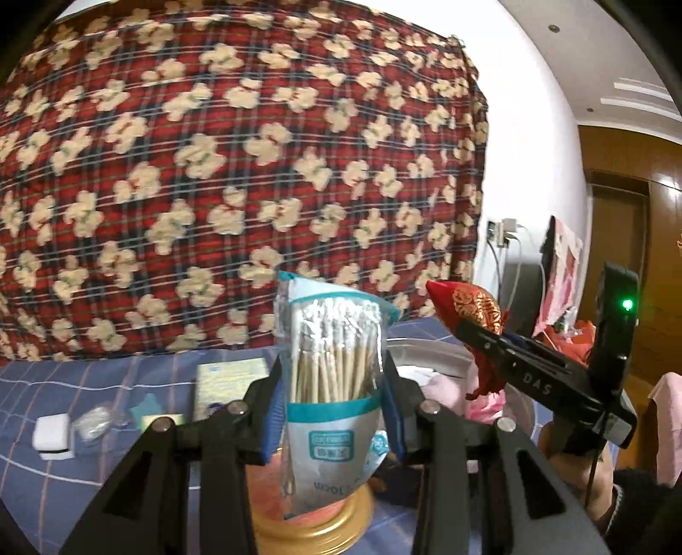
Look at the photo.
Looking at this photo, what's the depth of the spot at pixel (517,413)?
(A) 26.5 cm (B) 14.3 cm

A

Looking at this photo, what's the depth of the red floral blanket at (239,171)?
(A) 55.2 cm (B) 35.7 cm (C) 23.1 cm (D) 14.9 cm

B

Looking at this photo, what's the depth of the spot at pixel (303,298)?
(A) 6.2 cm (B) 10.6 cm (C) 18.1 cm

B

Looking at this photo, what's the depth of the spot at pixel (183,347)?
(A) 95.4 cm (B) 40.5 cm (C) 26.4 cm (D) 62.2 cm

B

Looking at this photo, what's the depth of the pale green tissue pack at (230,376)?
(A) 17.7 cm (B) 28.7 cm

B

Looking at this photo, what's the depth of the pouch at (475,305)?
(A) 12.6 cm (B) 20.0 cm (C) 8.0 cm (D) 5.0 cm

B

